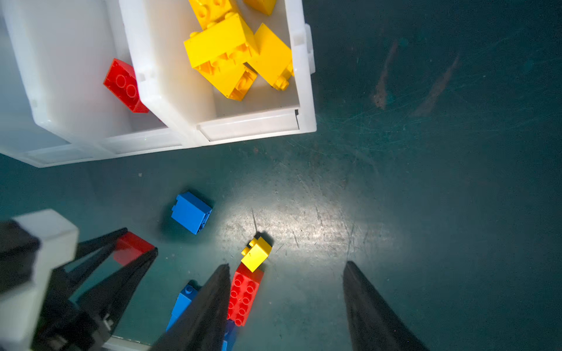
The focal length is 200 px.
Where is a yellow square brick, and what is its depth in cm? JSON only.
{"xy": [221, 48], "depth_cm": 14.6}
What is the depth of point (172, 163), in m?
0.251
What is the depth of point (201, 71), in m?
0.171
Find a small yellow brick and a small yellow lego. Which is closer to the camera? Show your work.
Small yellow brick: pixel (209, 11), depth ~ 16.5 cm
Small yellow lego: pixel (256, 254), depth ~ 22.9 cm
Comparison: 16.5 < 22.9
Answer: small yellow brick
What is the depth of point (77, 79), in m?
0.194
